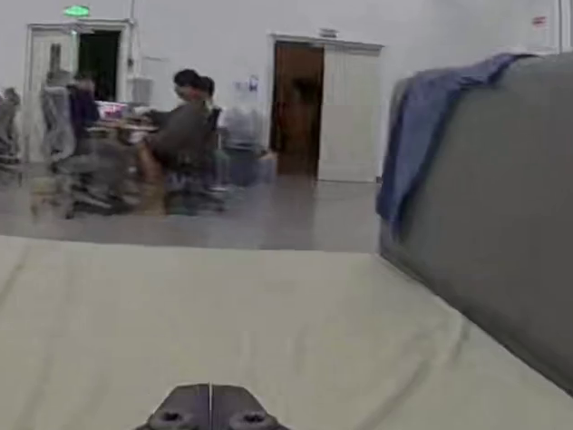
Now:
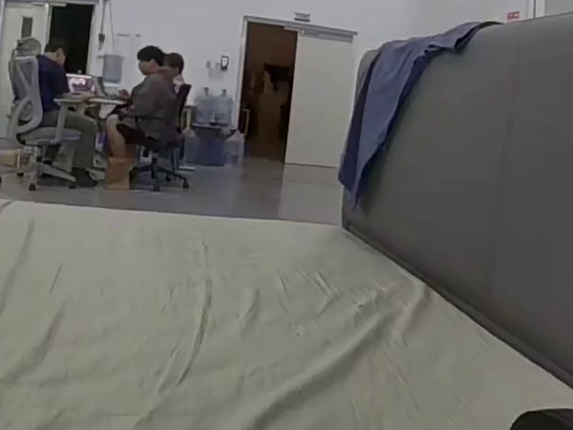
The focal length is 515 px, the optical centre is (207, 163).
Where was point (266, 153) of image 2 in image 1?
[297, 168]
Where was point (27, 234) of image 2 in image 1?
[68, 279]
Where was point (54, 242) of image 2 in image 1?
[97, 287]
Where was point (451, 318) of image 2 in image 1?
[492, 354]
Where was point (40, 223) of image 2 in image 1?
[80, 267]
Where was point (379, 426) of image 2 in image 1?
out of view
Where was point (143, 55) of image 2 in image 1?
[177, 81]
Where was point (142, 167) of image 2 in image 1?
[176, 191]
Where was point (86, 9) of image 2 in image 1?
[114, 35]
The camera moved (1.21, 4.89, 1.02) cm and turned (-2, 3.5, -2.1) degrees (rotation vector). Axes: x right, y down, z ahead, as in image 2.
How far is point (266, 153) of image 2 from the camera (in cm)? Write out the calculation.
Match in image 1: (297, 168)
Lens distortion: small
Without the rotation = (297, 168) rotated by (2, -3.5, 2.1) degrees = (265, 153)
Disparity in x = 265 − 266 = -1 px, too small to triangulate
Depth by eye ≈ 758.7 cm
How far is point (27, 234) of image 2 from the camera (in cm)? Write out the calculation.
Match in image 1: (68, 279)
Lens distortion: too large to triangulate
Depth by eye ≈ 105.9 cm
